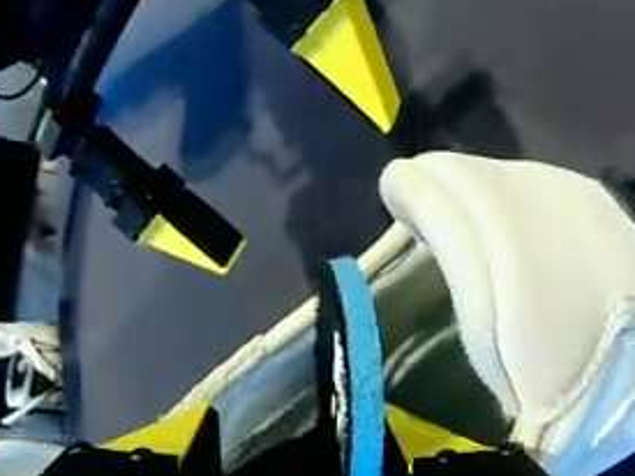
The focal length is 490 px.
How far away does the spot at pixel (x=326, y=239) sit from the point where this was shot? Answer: Its depth is about 0.254 meters.
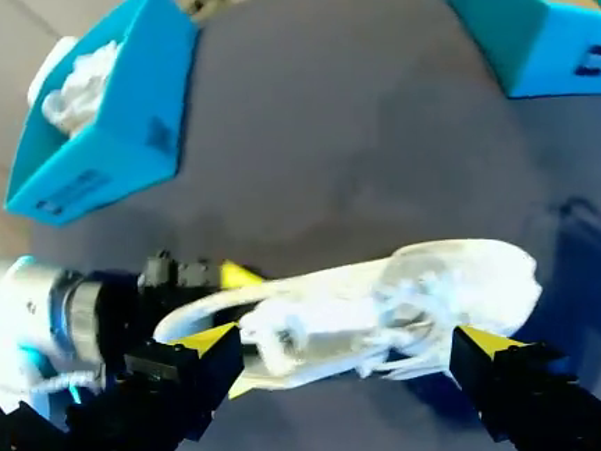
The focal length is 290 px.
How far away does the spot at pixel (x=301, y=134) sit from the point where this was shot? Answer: Its depth is about 0.306 meters.
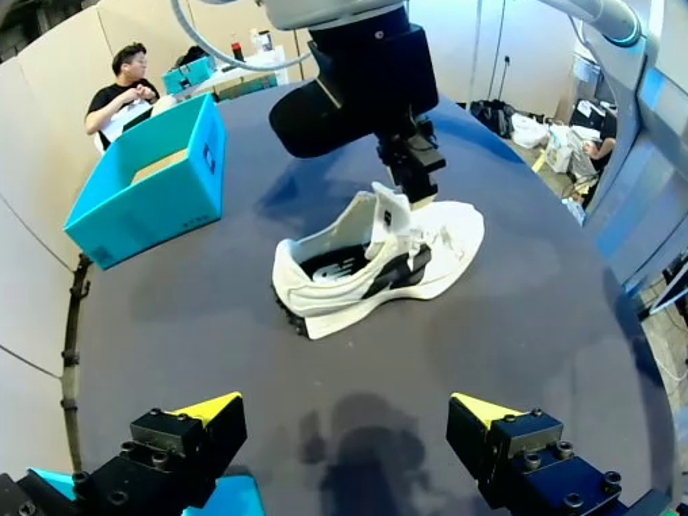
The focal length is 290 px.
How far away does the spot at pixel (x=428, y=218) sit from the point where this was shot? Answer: Its depth is about 0.331 meters.
